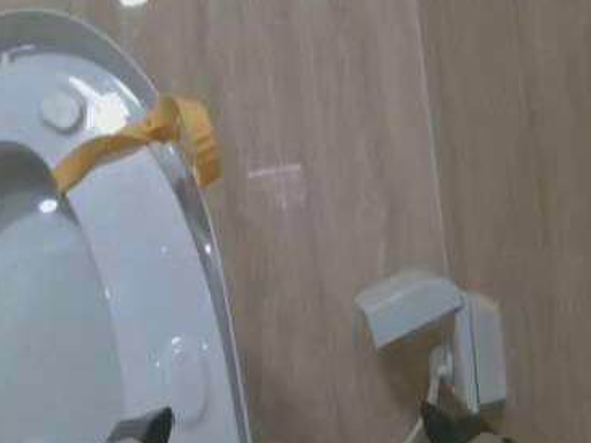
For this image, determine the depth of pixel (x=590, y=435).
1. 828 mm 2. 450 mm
2. 450 mm
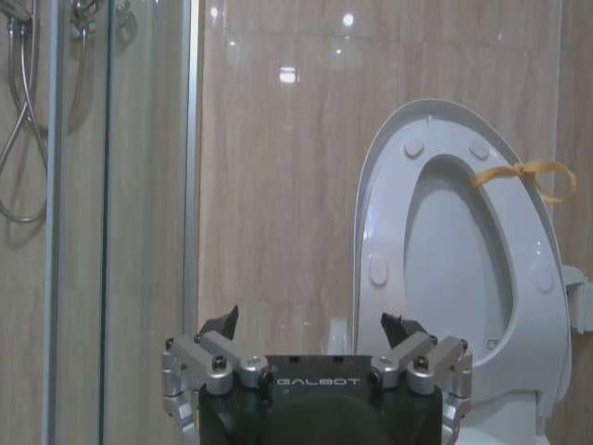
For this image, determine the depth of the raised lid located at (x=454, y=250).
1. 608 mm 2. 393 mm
1. 608 mm
